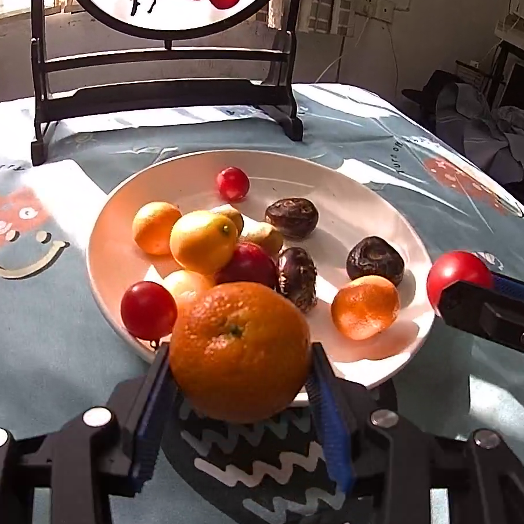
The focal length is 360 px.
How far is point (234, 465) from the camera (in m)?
0.165
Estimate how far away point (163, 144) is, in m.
0.401
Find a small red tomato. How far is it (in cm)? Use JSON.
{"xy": [456, 271], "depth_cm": 12.6}
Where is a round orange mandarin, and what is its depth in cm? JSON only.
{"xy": [239, 351], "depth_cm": 9.6}
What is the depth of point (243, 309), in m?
0.103
